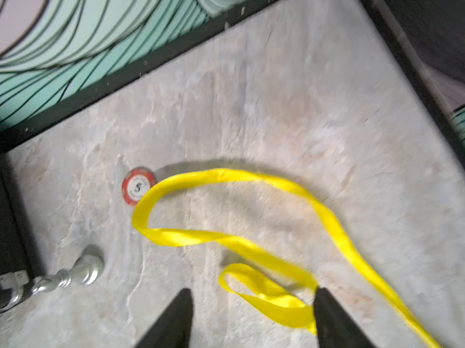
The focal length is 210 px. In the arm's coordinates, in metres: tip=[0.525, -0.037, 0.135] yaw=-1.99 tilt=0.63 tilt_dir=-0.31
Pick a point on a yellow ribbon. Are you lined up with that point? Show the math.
Yellow ribbon: at (234, 240)
Where the gripper would land if it went straight down: (258, 253)
Error right in the picture ≈ -0.025 m
Error up in the picture ≈ 0.011 m
Picture right, in the arm's axes = (cos(yaw), sin(yaw)) = (cos(-1.99), sin(-1.99)) = (-0.407, -0.913)
Picture up, in the arm's axes = (-sin(yaw), cos(yaw)) = (0.913, -0.407)
Move = error right · picture right + error up · picture up = -0.025 · (-0.407, -0.913) + 0.011 · (0.913, -0.407) = (0.020, 0.018) m
Goal = tip + move = (0.525, -0.037) + (0.020, 0.018) = (0.545, -0.019) m
Length of the move = √(0.020² + 0.018²) = 0.027 m
Lined up (within 0.02 m)? 0.027 ≥ 0.02, so no
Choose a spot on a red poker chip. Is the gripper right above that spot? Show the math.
Red poker chip: at (138, 187)
Where the gripper would land if it went straight down: (258, 253)
Error right in the picture ≈ -0.137 m
Error up in the picture ≈ 0.064 m
Picture right, in the arm's axes = (cos(yaw), sin(yaw)) = (cos(-1.99), sin(-1.99)) = (-0.407, -0.913)
Picture up, in the arm's axes = (-sin(yaw), cos(yaw)) = (0.913, -0.407)
Move = error right · picture right + error up · picture up = -0.137 · (-0.407, -0.913) + 0.064 · (0.913, -0.407) = (0.114, 0.099) m
Goal = tip + move = (0.525, -0.037) + (0.114, 0.099) = (0.639, 0.062) m
Length of the move = √(0.114² + 0.099²) = 0.151 m
Lined up (within 0.02 m)? 0.151 ≥ 0.02, so no
